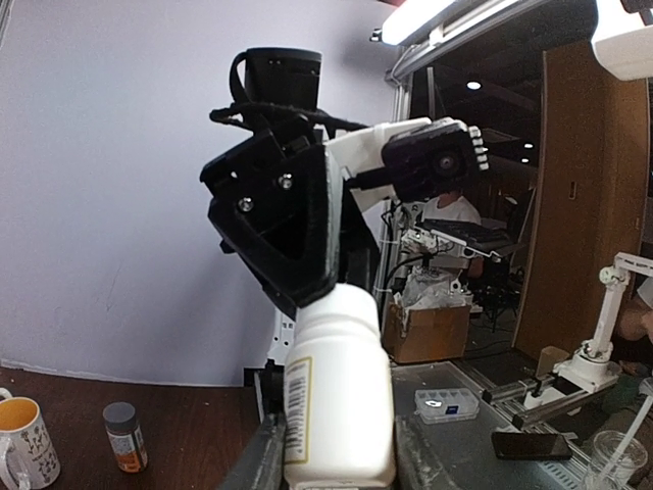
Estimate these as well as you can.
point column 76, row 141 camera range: 57.3 cm
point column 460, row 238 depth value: 63.7 cm
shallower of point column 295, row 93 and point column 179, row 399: Point column 295, row 93
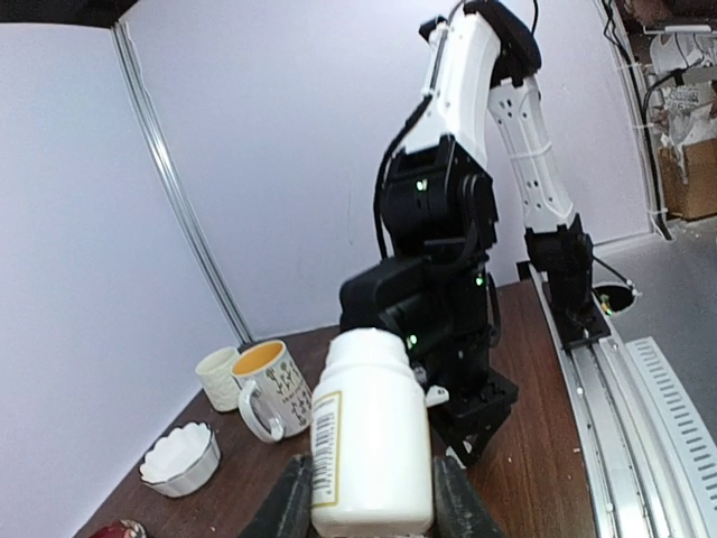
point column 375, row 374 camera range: 9.6 cm
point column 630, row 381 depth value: 34.1 cm
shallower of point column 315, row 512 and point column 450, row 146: Point column 315, row 512
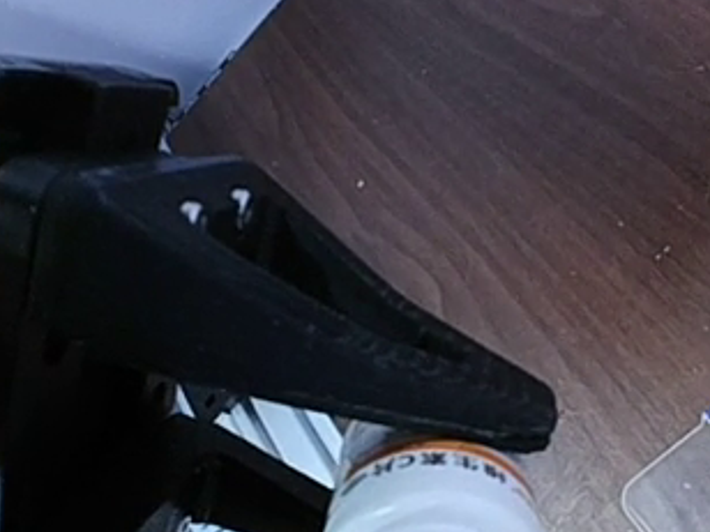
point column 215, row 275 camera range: 10.4 cm
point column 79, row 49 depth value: 61.5 cm
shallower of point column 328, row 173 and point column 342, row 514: Point column 342, row 514
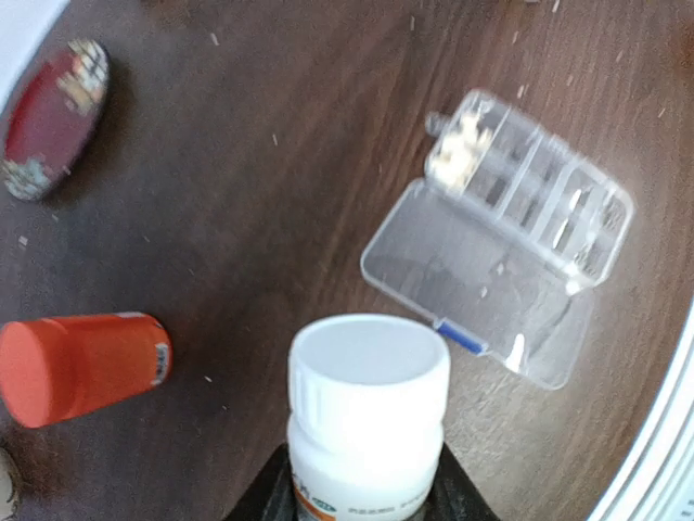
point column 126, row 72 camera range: 23.8 cm
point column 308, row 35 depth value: 22.4 cm
